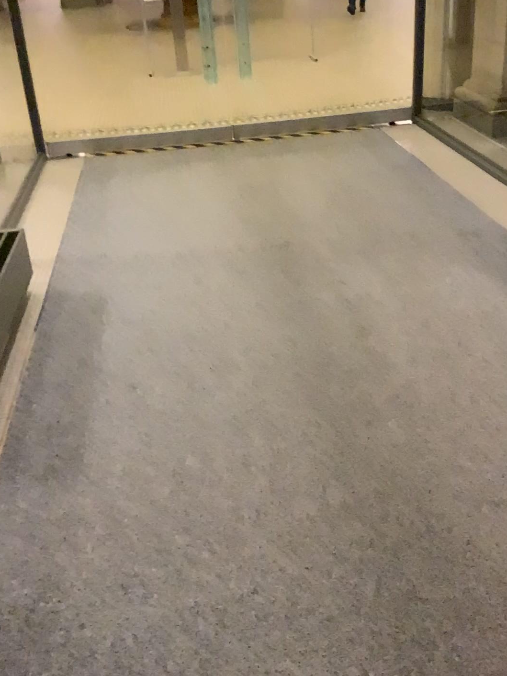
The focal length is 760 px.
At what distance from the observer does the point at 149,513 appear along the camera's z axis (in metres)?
2.02

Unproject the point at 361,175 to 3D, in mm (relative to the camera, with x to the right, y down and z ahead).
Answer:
(633, -948, 4438)

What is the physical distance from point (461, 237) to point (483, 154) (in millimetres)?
1317

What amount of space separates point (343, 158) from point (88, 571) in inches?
138

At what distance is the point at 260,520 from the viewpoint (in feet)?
6.45

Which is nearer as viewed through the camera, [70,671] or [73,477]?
[70,671]

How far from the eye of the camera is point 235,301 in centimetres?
309

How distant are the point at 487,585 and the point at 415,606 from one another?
174 millimetres

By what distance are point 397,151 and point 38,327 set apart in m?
2.80

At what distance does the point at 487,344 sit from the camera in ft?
8.68

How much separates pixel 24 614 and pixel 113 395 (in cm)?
90

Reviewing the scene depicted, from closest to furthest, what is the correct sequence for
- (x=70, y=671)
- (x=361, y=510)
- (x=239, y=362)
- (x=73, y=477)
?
(x=70, y=671) → (x=361, y=510) → (x=73, y=477) → (x=239, y=362)

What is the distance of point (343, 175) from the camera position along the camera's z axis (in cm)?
446

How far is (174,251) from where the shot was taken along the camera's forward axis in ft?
11.9

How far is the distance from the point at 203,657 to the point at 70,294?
1.97 metres

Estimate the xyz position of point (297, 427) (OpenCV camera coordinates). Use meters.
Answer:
(0.13, 0.27, 2.31)

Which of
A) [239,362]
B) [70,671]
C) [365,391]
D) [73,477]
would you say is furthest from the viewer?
[239,362]

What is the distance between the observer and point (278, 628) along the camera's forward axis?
1.67m

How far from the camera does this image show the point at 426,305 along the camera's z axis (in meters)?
2.94

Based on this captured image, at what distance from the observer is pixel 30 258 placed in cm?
362

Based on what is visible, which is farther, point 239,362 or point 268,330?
point 268,330

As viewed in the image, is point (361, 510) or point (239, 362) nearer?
point (361, 510)

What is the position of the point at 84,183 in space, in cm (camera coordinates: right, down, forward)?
(-104, -96, 468)
